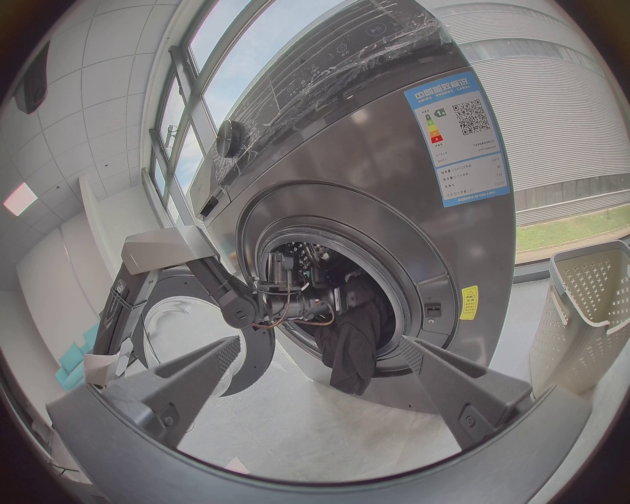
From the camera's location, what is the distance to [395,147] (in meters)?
0.130

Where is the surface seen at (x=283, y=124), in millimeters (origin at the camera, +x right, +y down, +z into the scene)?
(-36, -142, 162)

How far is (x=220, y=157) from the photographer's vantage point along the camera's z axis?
0.824 ft

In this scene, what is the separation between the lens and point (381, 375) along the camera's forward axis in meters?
0.324

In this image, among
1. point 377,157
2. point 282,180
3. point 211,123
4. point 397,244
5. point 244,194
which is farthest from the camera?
point 211,123

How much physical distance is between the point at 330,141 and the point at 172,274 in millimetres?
430

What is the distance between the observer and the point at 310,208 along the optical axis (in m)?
0.220

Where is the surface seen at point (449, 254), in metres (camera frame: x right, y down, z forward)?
(0.137, 0.004, 0.148)

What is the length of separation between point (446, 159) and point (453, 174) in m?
0.013

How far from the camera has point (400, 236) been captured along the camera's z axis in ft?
0.569

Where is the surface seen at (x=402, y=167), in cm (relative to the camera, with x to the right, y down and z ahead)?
(7.9, -7.6, 13.6)

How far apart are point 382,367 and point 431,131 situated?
0.408 m

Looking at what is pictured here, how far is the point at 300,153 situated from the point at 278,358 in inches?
37.77

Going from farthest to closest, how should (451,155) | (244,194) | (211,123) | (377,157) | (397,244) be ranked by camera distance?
1. (211,123)
2. (244,194)
3. (397,244)
4. (377,157)
5. (451,155)

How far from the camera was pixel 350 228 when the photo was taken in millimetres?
205

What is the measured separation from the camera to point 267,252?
0.317 meters

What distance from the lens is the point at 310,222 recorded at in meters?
0.234

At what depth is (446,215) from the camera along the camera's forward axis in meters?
0.134

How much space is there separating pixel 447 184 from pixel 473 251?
0.072 metres

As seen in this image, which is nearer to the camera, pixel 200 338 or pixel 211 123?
pixel 200 338

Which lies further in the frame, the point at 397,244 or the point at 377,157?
the point at 397,244

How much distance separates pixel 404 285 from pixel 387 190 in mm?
123
